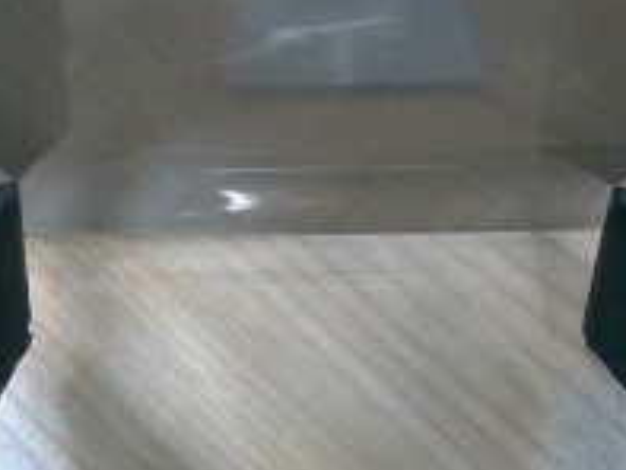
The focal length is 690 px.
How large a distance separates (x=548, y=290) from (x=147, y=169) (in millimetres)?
70

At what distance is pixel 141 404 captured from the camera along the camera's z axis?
4.26 inches

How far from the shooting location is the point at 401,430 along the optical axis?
4.34 inches

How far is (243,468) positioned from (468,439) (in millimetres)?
35

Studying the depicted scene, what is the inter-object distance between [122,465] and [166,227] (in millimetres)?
37

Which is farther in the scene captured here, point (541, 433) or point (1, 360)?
point (541, 433)

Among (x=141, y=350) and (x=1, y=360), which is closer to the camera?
(x=1, y=360)

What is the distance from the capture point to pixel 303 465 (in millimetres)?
107

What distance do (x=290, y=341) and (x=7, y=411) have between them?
0.152 feet

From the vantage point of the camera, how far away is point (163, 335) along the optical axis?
0.372 feet

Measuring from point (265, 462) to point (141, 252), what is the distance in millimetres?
38

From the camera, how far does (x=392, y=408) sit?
112mm

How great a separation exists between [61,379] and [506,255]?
0.074 meters

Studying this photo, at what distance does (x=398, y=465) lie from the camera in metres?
0.108

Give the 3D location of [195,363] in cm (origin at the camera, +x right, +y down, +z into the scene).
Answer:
(-1.9, 2.1, 11.2)

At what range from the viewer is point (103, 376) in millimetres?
110

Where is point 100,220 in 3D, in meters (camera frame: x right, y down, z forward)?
(-0.034, -0.002, 0.107)

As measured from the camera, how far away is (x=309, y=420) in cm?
11.0

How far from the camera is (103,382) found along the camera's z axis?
0.109 metres

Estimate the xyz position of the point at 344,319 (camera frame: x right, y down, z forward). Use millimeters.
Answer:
(5, 14, 117)
